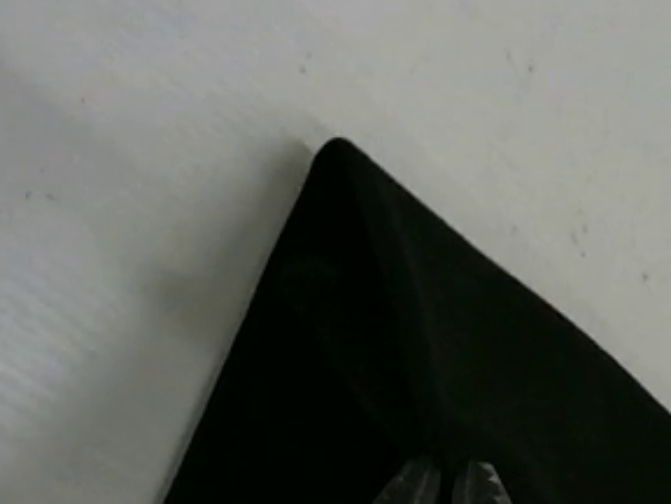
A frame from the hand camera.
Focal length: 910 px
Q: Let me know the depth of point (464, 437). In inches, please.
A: about 10.3 in
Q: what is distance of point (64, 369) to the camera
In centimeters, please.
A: about 20.4 cm
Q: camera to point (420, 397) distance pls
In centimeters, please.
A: about 25.4 cm
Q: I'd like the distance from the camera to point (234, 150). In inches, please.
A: about 9.4 in
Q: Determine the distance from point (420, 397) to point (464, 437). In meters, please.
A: about 0.020 m
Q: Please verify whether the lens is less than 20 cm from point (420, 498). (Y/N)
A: Y
